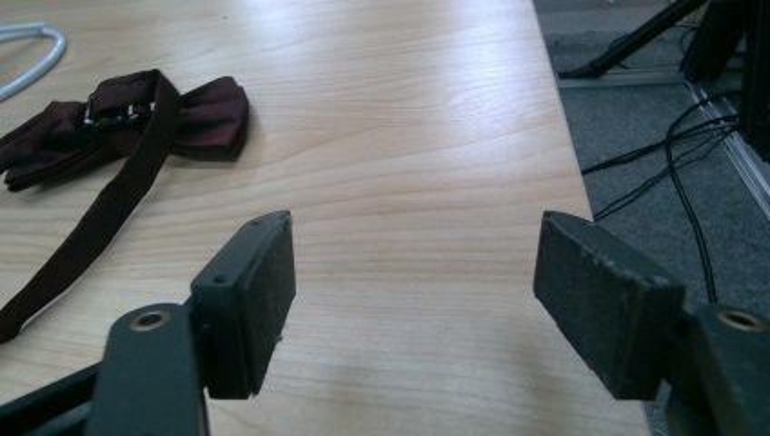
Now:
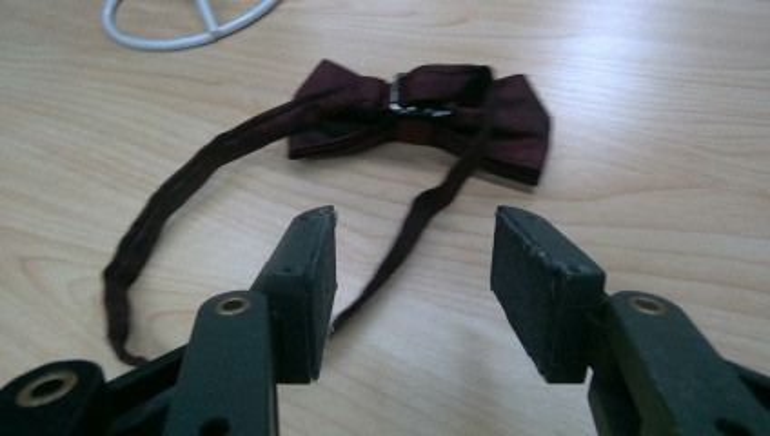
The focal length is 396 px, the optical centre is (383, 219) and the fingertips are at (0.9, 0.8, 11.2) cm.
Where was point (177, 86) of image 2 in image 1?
out of view
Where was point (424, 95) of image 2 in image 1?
[106, 104]
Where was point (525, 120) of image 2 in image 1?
[222, 110]
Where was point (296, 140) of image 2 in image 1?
[13, 172]
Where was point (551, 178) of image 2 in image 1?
[249, 152]
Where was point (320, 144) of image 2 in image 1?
[35, 170]
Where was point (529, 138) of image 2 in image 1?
[225, 124]
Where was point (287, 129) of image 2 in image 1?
[5, 164]
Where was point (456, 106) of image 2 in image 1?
[141, 108]
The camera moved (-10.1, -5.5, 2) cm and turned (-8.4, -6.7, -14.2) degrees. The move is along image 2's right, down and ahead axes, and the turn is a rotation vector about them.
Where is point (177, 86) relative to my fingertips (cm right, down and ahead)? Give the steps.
Same point in image 1: out of view, so can't triangulate
Depth ≈ 22.6 cm
Right of the camera ≈ -11.9 cm
Down from the camera ≈ -7.7 cm
From the fingertips = (right, down, depth) − fingertips = (-11.9, -7.7, 22.6) − (0.9, 0.8, 11.2) = (-12.8, -8.5, 11.4) cm
If I closed now, would that point be between the fingertips? no
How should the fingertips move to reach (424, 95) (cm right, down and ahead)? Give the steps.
Same point in image 1: (106, 104)
Lens distortion: small
With the camera's turn undone = (106, 104) rotated by (8.4, 6.7, 14.2) degrees = (197, -12)
Parallax in x = 197 − 424 = -227 px
Pixels from centre = 197 − 383 = -186 px
Depth = (focal length × move right − pixels from centre × move ahead) / parallax = (396 × (-10.1) − (-186) × 2) / (-227) = (-3999.6 − (-372)) / (-227) = -3627.6 / (-227) = 16.0 cm
Right of the camera = (x − centre x) × depth / focal length = (424 − 383) × 16.0 / 396 = 1.7 cm
Down from the camera = (y − centre y) × depth / focal length = (95 − 219) × 16.0 / 396 = -5.0 cm
From the fingertips = (right, down, depth) − fingertips = (1.7, -5.0, 16.0) − (0.9, 0.8, 11.2) = (0.8, -5.8, 4.8) cm
If I closed now, would that point be between the fingertips? no
